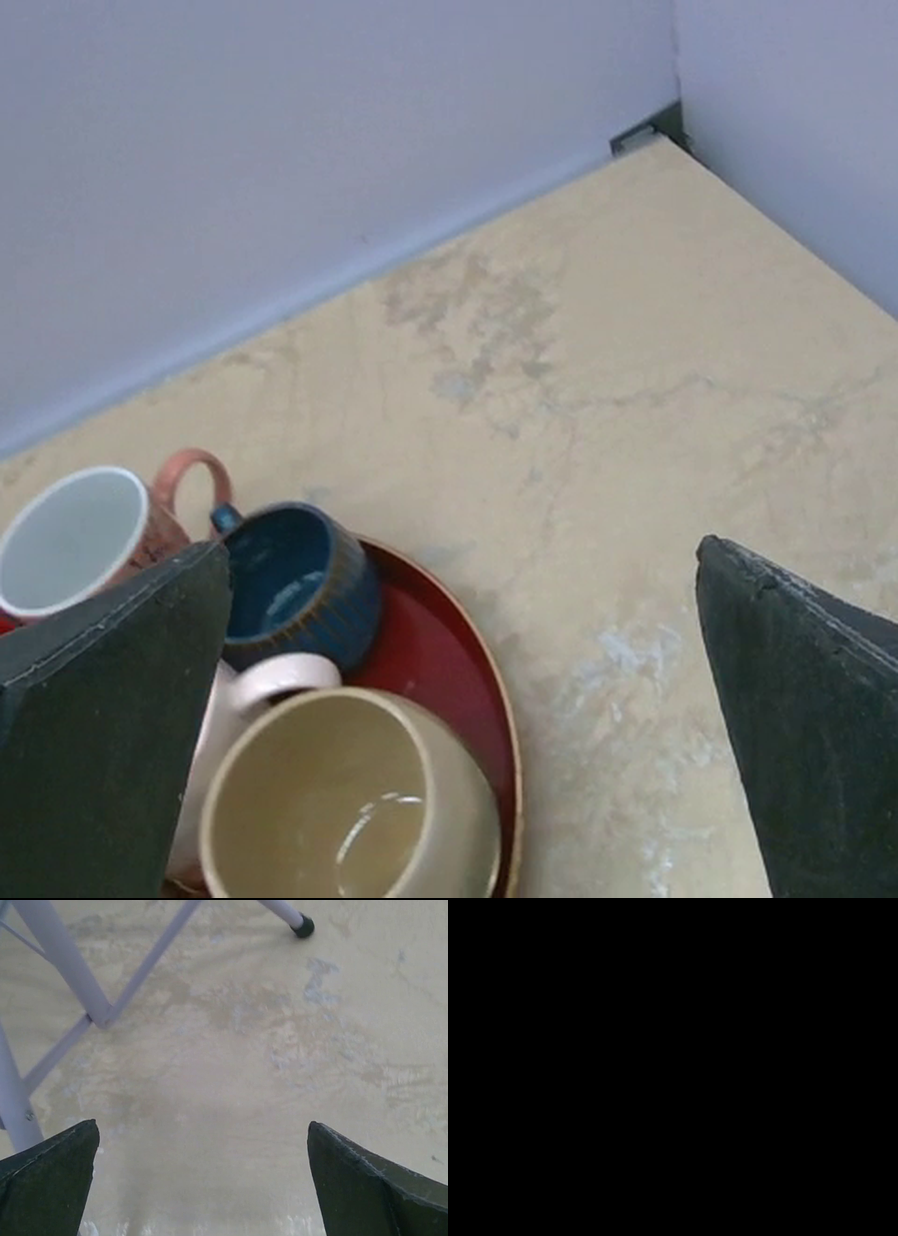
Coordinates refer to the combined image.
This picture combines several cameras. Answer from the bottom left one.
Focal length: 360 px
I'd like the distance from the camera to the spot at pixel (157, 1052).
316 millimeters
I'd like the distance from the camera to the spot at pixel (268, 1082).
297 millimeters
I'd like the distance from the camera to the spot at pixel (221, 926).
385 millimeters
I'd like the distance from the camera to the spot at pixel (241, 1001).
337 millimeters
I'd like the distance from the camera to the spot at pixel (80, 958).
242 millimeters
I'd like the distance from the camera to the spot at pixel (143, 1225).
250 millimeters
